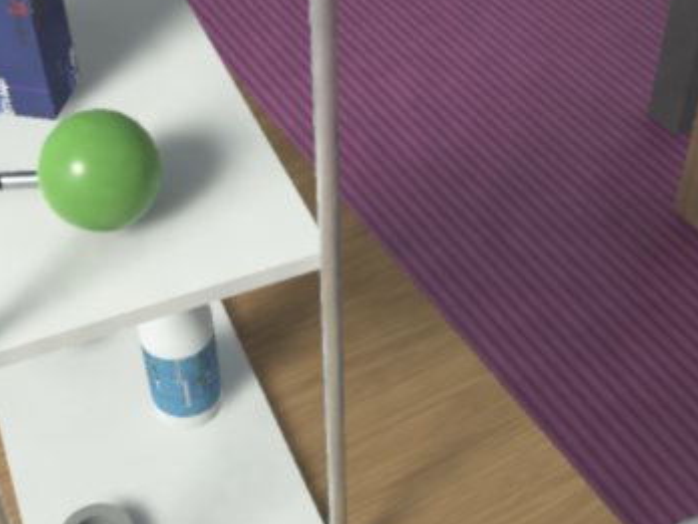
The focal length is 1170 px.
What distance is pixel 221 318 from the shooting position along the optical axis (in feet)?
3.127

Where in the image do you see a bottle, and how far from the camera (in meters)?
[183,368], 0.827 meters

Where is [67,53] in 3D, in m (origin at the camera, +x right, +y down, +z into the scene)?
(-0.161, -0.119, 0.660)

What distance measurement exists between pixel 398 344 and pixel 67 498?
0.284 meters

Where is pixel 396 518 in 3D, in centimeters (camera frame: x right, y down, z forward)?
(3.3, 18.0, 83.9)

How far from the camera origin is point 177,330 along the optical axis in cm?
80.5

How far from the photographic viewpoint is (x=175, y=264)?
581mm

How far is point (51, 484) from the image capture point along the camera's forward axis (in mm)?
845

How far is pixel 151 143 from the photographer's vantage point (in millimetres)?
576

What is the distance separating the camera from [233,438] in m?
0.872

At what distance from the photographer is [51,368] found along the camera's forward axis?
0.918m

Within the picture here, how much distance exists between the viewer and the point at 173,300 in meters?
0.567
